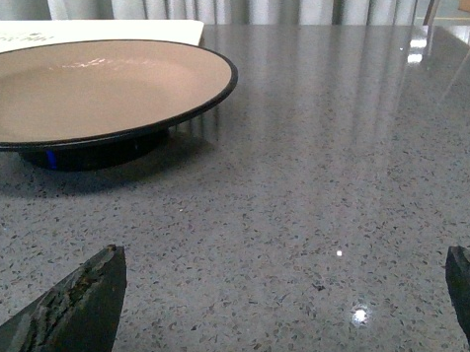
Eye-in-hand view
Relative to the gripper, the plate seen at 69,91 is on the left.
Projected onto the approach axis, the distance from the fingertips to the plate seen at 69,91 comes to 24.6 centimetres.
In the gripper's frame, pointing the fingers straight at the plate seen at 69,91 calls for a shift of 15.9 centimetres left and 3.9 centimetres down.
